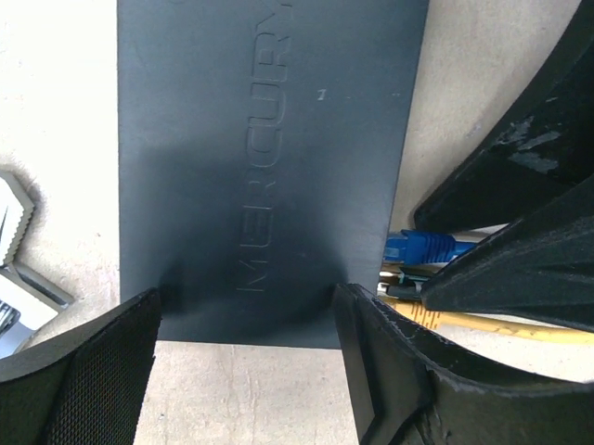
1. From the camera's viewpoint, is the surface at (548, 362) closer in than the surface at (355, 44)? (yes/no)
no
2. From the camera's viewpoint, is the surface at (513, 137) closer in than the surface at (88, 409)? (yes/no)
no
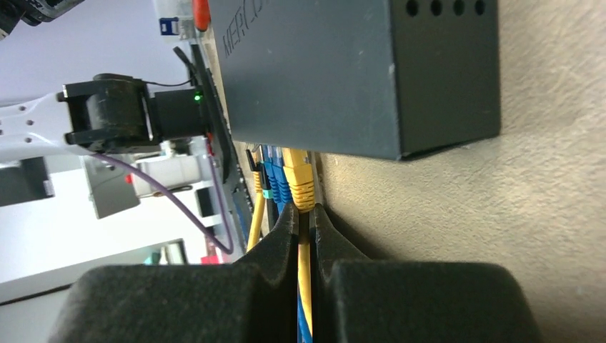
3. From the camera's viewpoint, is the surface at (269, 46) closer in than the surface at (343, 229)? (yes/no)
yes
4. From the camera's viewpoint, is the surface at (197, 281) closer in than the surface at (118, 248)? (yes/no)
yes
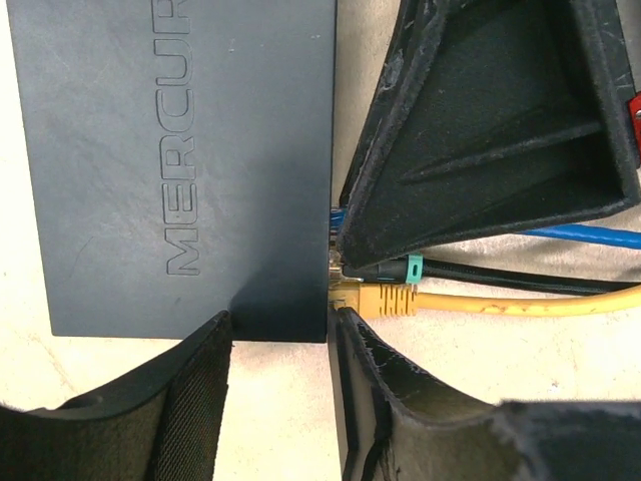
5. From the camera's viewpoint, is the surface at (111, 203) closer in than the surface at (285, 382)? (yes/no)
yes
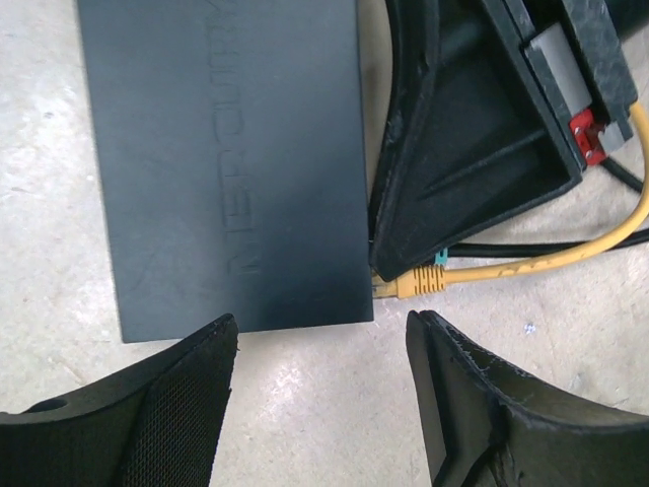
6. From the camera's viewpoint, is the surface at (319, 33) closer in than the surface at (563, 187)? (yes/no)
no
